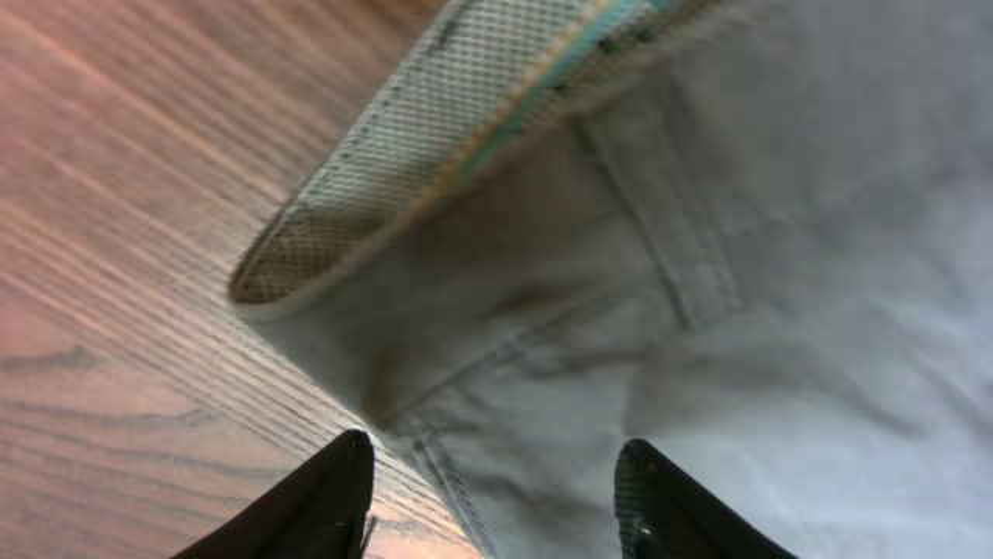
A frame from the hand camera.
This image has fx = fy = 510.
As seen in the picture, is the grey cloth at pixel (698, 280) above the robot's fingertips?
Yes.

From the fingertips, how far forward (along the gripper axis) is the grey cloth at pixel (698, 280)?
Close to 0.020m.

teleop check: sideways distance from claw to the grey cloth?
Approximately 0.041m to the right.

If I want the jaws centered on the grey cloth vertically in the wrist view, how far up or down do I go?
0.028m up in the tool frame.

